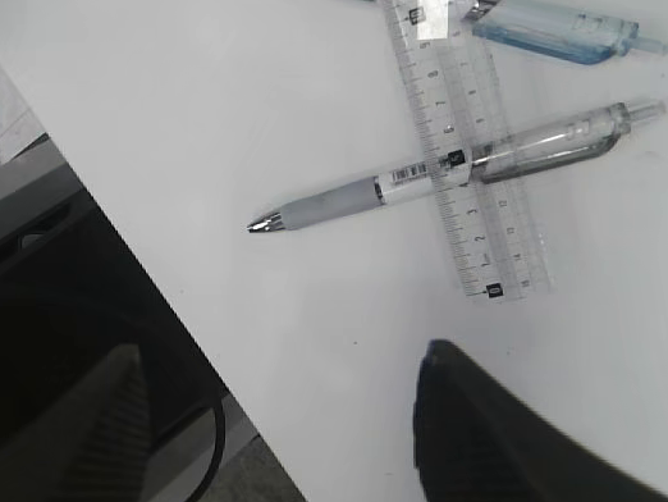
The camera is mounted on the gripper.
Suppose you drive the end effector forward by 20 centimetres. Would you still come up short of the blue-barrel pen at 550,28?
No.
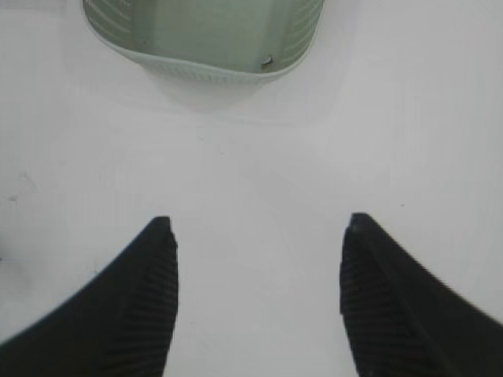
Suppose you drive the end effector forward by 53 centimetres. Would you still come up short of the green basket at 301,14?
No.
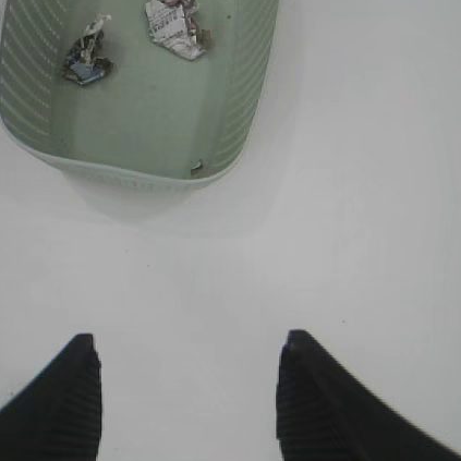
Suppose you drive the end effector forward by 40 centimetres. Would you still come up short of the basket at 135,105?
No.
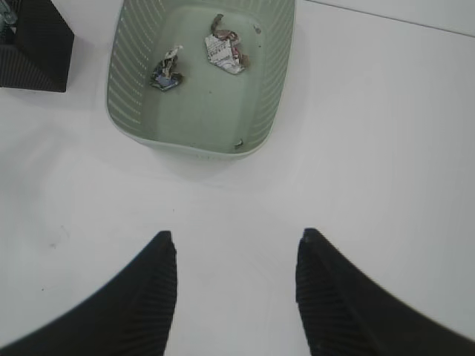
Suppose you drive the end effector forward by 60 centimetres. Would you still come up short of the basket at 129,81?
No.
